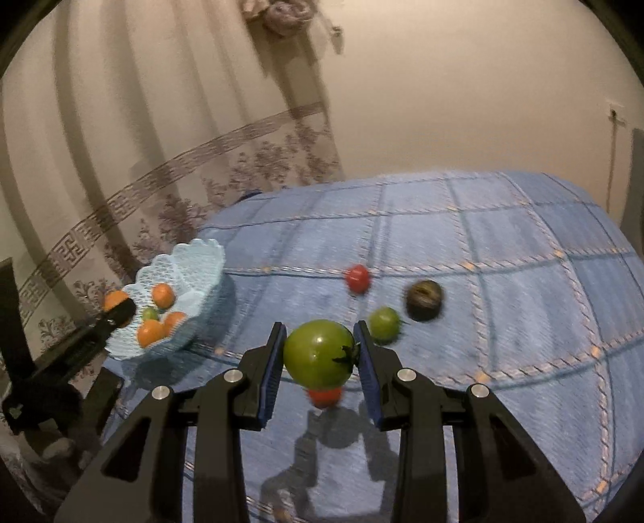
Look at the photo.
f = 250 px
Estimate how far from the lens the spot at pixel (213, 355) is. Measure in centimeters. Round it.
24cm
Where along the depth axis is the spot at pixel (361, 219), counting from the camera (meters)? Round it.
0.36m
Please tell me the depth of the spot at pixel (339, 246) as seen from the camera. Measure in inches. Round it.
13in
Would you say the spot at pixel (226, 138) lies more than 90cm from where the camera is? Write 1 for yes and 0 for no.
0
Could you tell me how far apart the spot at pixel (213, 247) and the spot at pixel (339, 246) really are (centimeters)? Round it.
17cm
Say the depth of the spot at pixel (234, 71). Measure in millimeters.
516mm
